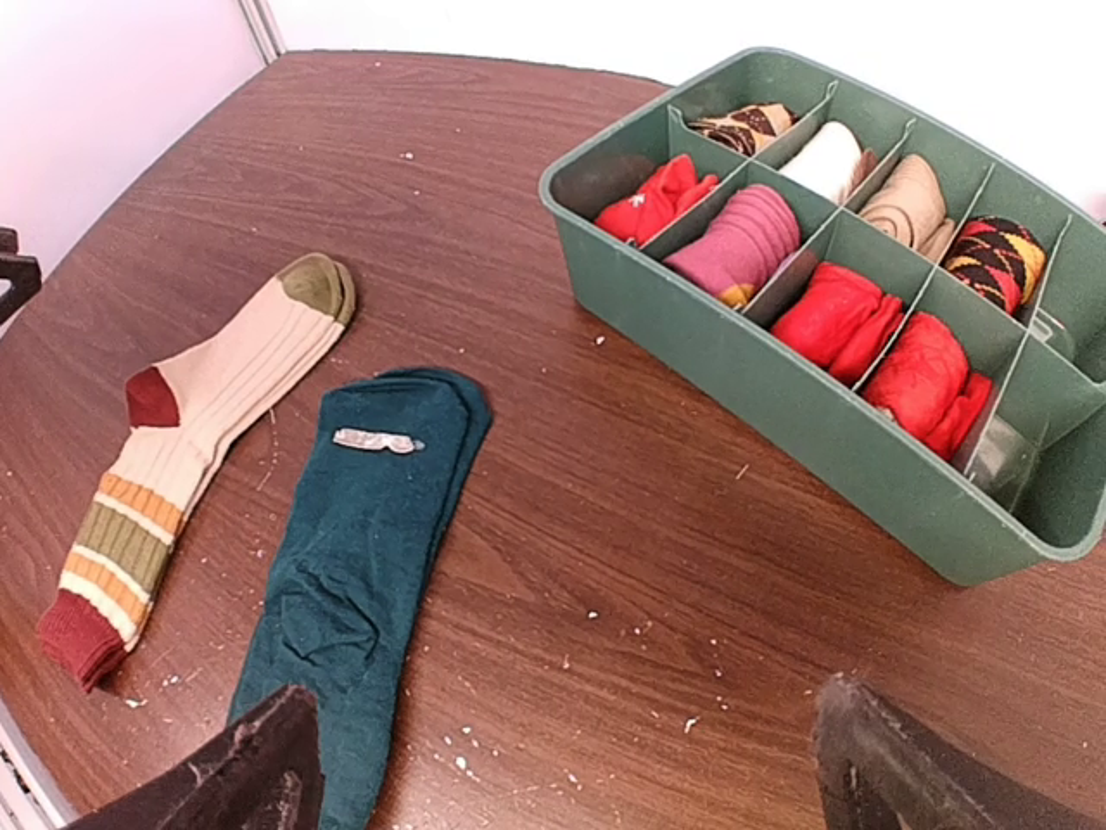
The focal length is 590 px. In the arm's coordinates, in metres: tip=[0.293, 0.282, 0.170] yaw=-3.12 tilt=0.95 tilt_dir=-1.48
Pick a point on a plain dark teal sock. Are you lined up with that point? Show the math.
Plain dark teal sock: pixel (355, 554)
Going straight down, the gripper lands at: (604, 727)
Offset right in the image ≈ -0.115 m
Offset up in the image ≈ 0.079 m
Image right, in the arm's axes = (cos(yaw), sin(yaw)) = (cos(-3.12), sin(-3.12)) = (-1.000, -0.022)
Image up, in the arm's axes = (-sin(yaw), cos(yaw)) = (0.022, -1.000)
Move = offset right × image right + offset up × image up = -0.115 × (-1.000, -0.022) + 0.079 × (0.022, -1.000) = (0.117, -0.076) m
Target = tip + move = (0.293, 0.282) + (0.117, -0.076) = (0.410, 0.206) m
Length of the move = √(0.117² + (-0.076)²) = 0.140 m
Lined up (within 0.02 m)? 0.140 ≥ 0.02, so no
